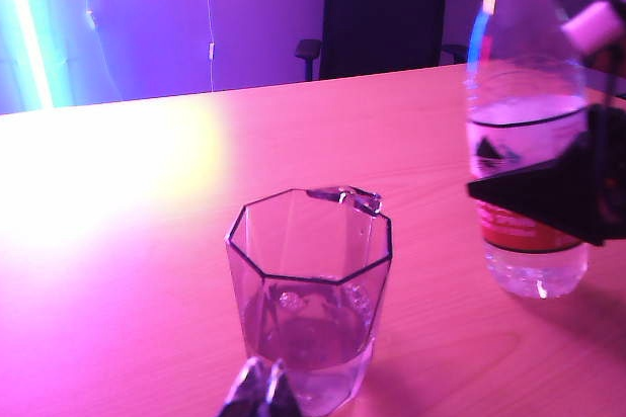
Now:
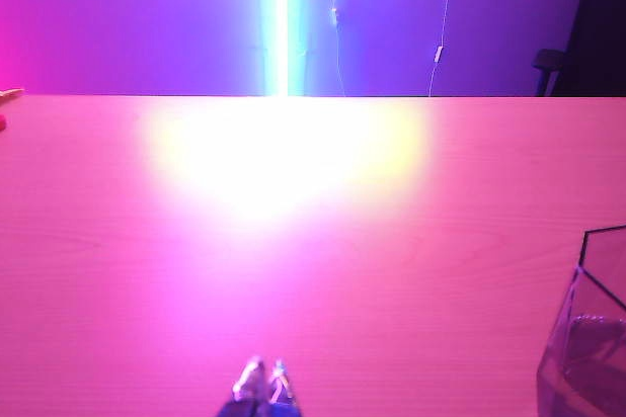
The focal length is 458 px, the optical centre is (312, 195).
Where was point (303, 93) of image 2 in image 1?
[72, 103]
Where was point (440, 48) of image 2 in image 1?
[211, 45]
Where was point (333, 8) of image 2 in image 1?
[88, 11]
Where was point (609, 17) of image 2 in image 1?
[349, 7]
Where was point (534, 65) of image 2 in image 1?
[296, 54]
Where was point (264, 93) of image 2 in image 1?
[25, 108]
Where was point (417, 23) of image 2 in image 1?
[184, 22]
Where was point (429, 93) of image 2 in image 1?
[212, 88]
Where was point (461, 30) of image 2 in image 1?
[228, 26]
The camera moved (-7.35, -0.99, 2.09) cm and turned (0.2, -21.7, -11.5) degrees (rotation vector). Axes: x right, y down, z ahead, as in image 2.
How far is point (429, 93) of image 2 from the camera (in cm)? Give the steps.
Same point in image 1: (212, 88)
Lens distortion: small
Corrected for the turn = (212, 88) rotated by (-0.2, 21.7, 11.5) degrees = (410, 90)
Disparity in x = 410 − 429 = -19 px
Pixels from centre = 410 − 312 = 98 px
Depth = (focal length × move right − pixels from centre × move ahead) ÷ disparity = (458 × (-7.35) − 98 × 2.09) ÷ (-19) = (-3366.3 − 204.82) ÷ (-19) = -3571.12 ÷ (-19) = 188.0 cm
